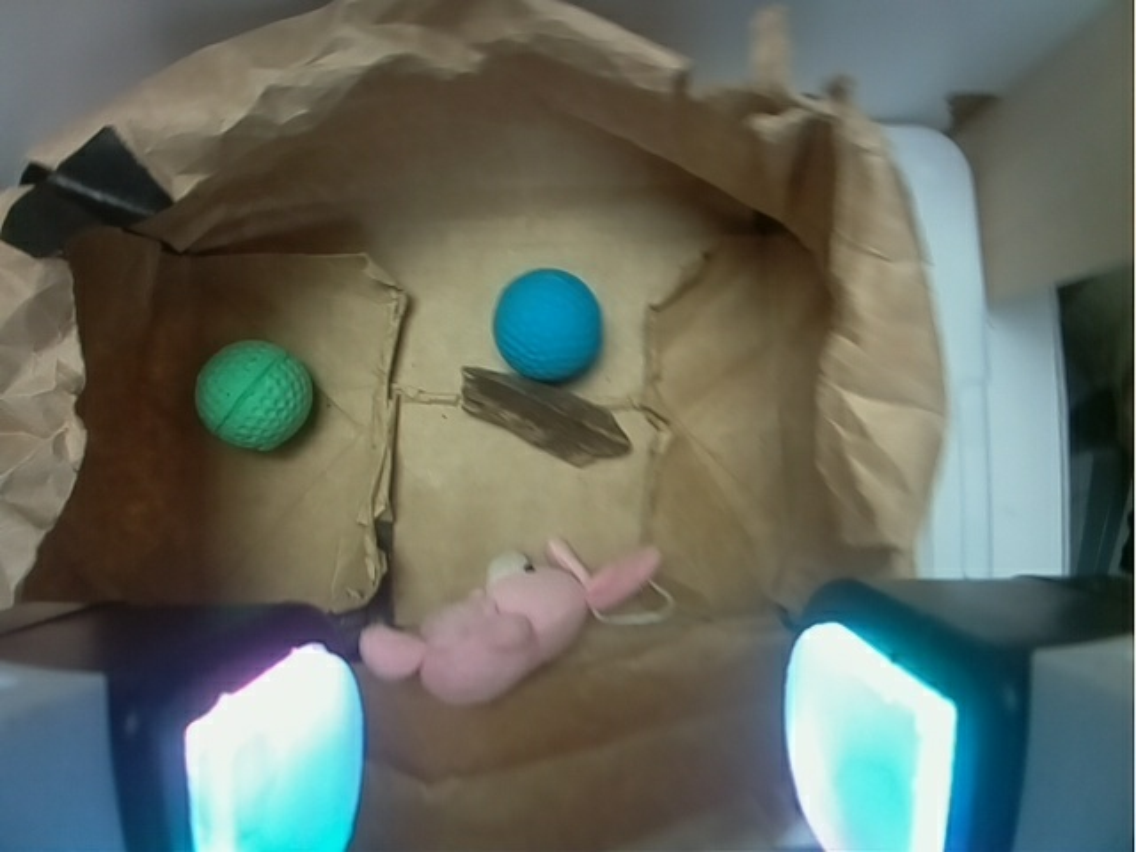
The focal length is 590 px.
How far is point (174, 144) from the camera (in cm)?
14.2
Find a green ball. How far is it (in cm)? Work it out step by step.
Pixel: (254, 396)
Endpoints: (198, 381), (313, 409)
Apparent size = √((313 − 198)² + (409 − 381)²) = 118 px
Physical size ≈ 4.0 cm
Depth = focal length × physical size / apparent size = 590 × 4.0 / 118 = 20.0 cm
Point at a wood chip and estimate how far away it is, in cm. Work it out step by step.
Pixel: (545, 416)
Endpoints: (461, 383), (627, 452)
Apparent size = √((627 − 461)² + (452 − 383)²) = 180 px
Physical size ≈ 6.9 cm
Depth = focal length × physical size / apparent size = 590 × 6.9 / 180 = 22.6 cm
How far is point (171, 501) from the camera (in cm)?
23.0
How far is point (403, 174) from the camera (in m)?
0.224
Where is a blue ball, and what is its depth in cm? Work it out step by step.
Pixel: (549, 323)
Endpoints: (548, 268), (548, 382)
Apparent size = 382 − 268 = 114 px
Physical size ≈ 4.0 cm
Depth = focal length × physical size / apparent size = 590 × 4.0 / 114 = 20.7 cm
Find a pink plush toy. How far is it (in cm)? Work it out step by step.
Pixel: (506, 625)
Endpoints: (397, 681), (654, 548)
Apparent size = √((654 − 397)² + (681 − 548)²) = 289 px
Physical size ≈ 10.1 cm
Depth = focal length × physical size / apparent size = 590 × 10.1 / 289 = 20.6 cm
